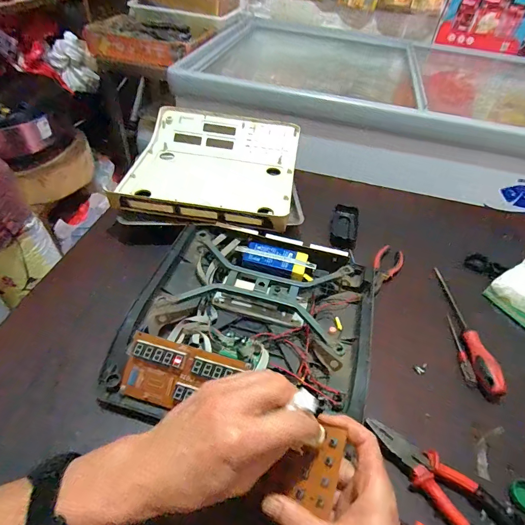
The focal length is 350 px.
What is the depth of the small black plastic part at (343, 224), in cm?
72.9
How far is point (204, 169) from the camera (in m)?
0.702
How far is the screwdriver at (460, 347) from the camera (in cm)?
54.6
